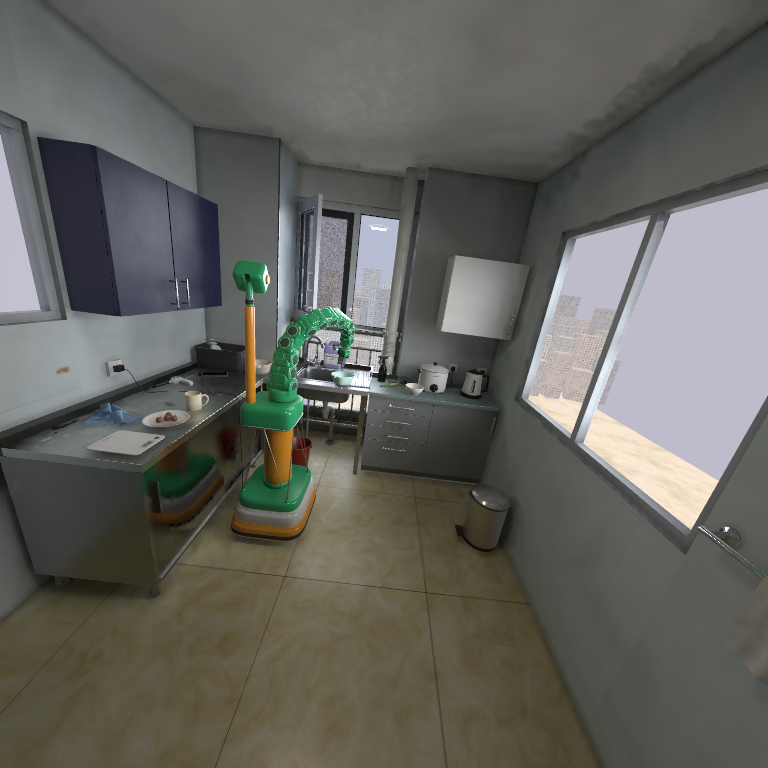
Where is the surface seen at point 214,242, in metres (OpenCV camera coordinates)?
(-1.203, -1.004, 2.090)

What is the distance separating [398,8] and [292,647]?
2544mm

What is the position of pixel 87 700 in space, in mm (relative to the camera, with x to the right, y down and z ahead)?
(-1111, 1186, 1103)

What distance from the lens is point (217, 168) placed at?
84.50 inches

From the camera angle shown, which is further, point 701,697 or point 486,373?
point 486,373

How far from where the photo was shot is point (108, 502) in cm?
125.0

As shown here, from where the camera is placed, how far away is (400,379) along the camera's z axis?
2.73 m

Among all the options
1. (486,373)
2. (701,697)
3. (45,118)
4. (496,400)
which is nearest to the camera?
(701,697)

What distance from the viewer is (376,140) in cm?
192.9

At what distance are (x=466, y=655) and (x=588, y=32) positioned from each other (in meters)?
2.53

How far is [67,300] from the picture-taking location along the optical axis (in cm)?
140.4

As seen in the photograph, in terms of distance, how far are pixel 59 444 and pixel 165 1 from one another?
177.6 cm

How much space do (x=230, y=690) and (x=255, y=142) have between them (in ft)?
10.16

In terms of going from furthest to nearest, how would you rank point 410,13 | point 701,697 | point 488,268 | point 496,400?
point 496,400, point 488,268, point 410,13, point 701,697

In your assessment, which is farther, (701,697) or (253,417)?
(253,417)

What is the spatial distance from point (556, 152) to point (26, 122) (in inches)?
100.94

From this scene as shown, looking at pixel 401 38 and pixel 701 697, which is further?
pixel 401 38

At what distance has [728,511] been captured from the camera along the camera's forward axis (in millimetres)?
827

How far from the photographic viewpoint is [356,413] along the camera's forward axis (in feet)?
10.51

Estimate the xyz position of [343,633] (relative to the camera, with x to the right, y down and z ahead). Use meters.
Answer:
(-0.196, 1.205, 1.422)

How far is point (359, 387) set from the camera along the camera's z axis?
2400 mm

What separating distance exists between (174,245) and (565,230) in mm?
2341

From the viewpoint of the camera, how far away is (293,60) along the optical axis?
4.299ft
